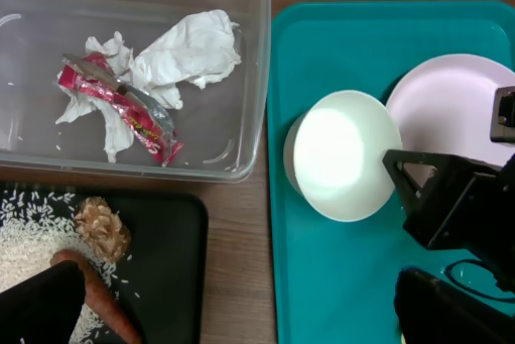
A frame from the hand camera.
Sideways distance, fingertips to the black tray at (164, 217)? Use mm. Use signs: + is left.
80
What depth does the camera see the black tray at (164, 217) at? Use mm.
345
